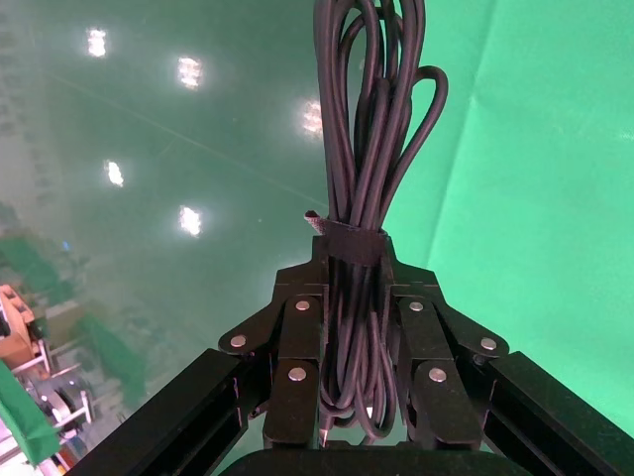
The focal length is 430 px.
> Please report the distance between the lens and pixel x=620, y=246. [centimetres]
34.9 cm
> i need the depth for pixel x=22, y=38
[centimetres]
85.0 cm
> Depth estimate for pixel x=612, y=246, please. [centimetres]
35.3 cm
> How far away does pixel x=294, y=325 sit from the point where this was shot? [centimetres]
11.4 cm
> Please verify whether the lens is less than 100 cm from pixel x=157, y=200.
Yes
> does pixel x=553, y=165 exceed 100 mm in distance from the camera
Yes
